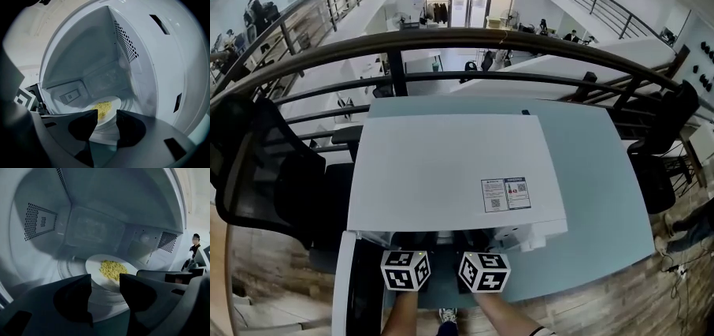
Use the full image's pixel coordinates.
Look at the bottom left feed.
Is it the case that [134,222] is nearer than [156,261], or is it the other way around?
[156,261]

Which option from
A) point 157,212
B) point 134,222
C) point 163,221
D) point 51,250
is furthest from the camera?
point 134,222

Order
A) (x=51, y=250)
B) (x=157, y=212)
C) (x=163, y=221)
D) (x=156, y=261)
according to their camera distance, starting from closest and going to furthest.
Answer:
(x=157, y=212), (x=163, y=221), (x=51, y=250), (x=156, y=261)

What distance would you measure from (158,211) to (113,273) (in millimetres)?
166

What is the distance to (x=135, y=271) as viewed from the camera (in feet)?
0.59

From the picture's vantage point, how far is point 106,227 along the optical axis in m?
0.29

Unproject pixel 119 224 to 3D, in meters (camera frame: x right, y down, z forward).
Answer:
(0.078, -0.142, 0.301)

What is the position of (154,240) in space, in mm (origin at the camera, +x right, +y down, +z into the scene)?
(169, -37, 178)

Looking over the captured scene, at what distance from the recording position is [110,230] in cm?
30.4

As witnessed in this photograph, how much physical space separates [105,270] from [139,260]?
15.3 cm

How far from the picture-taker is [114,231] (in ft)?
1.02

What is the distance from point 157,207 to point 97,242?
27.2 cm

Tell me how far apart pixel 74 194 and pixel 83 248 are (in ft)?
0.68

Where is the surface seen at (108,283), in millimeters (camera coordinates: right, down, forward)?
(7, 61, 117)

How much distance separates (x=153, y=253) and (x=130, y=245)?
0.376 feet

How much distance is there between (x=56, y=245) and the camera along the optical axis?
6.86 inches

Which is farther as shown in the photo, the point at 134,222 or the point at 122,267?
the point at 134,222

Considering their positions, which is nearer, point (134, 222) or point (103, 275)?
point (103, 275)

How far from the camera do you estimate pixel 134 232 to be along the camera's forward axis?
0.26 metres

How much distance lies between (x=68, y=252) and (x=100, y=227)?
0.595 feet

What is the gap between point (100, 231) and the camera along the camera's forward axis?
0.950 ft

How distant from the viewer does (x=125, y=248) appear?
0.30 meters

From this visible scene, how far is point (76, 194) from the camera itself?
0.11 meters
